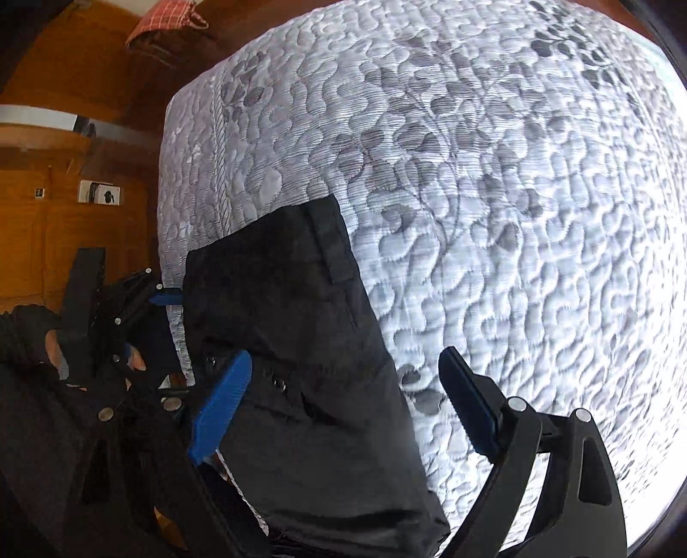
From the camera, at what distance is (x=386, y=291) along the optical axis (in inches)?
7.28

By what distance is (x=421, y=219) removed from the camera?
0.17 m

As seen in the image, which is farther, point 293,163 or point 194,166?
point 194,166

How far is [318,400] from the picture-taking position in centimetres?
17.5

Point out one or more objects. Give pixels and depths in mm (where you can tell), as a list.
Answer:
- pants [300, 364]: 179 mm
- wooden floor [65, 223]

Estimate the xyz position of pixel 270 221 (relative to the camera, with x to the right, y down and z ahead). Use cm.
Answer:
(-5.2, -4.3, 17.8)

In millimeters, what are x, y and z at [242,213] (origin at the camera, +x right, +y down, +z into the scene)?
(-94, -63, 225)

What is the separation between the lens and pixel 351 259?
6.67 inches

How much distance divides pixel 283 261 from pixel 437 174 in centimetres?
12.5

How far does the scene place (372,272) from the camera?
7.42 inches

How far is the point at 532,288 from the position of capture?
15.6 centimetres

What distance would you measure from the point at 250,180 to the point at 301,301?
0.439 ft

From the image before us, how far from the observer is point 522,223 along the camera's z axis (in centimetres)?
15.3

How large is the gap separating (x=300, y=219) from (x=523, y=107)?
0.20 metres

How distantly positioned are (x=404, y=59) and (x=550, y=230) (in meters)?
0.19

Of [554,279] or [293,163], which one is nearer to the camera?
[554,279]

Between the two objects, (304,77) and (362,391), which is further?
(304,77)

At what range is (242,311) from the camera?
0.19 m
